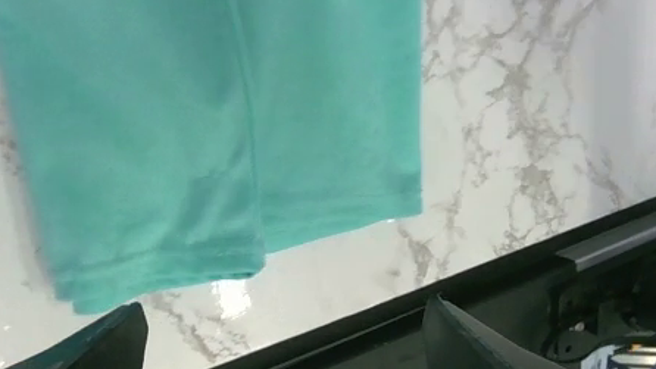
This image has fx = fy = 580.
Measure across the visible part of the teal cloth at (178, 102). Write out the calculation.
True size ≈ 21.1 cm
Endpoints: (8, 102), (418, 102)
Size in pixels = 418 - 8 = 410 px
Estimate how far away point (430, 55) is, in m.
0.322
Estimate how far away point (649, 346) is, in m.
0.489
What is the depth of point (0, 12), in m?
0.232
